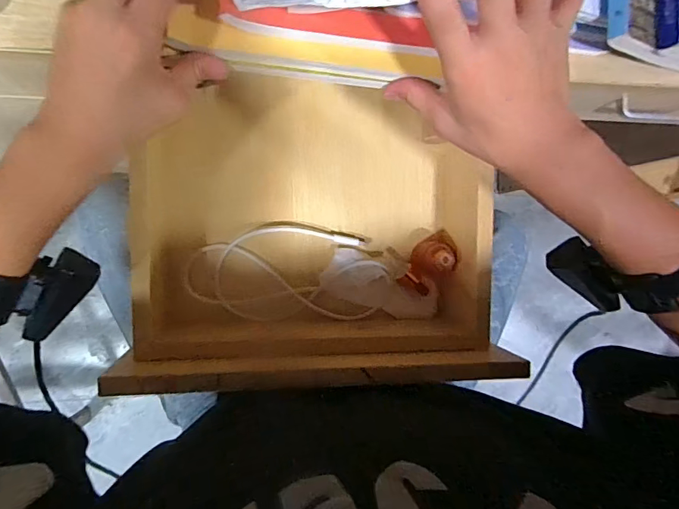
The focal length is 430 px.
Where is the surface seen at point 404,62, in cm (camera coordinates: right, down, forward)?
(4.7, -14.3, 32.0)

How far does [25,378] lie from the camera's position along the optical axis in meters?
0.96

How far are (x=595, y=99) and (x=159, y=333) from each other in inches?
20.93

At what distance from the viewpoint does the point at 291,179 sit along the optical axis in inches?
18.64

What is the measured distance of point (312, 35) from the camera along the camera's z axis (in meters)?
0.31

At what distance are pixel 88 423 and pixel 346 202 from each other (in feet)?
2.94

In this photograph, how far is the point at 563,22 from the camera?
26.6 centimetres

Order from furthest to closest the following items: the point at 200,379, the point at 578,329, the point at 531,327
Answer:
the point at 531,327 → the point at 578,329 → the point at 200,379

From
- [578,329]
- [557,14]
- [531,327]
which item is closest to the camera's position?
[557,14]

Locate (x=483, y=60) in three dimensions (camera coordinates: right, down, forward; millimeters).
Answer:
(85, -116, 262)

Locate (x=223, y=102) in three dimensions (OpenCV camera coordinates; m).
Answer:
(-0.126, -0.164, 0.453)

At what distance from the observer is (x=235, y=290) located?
1.523 ft

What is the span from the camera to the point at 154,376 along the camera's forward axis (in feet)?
1.13

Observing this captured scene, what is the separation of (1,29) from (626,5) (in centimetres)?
44.7

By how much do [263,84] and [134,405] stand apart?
0.88 metres

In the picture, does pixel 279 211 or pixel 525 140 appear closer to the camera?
pixel 525 140

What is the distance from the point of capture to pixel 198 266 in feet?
1.49

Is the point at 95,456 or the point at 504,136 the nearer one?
the point at 504,136

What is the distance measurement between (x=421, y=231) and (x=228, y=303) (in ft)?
0.77

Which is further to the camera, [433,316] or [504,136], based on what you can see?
[433,316]

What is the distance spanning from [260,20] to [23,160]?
7.12 inches

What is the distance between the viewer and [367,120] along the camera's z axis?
1.586ft

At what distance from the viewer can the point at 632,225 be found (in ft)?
1.02
